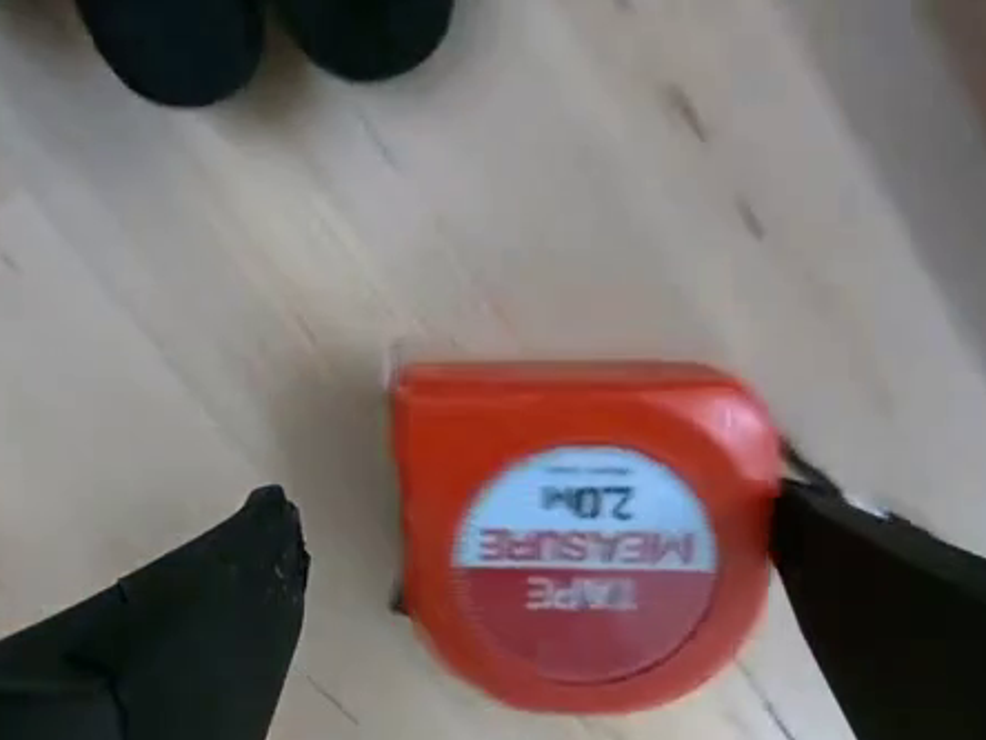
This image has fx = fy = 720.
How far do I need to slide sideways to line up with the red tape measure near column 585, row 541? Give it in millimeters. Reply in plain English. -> From here, 5mm to the right.
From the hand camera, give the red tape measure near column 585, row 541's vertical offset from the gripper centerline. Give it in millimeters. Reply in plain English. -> Offset is 4mm down.
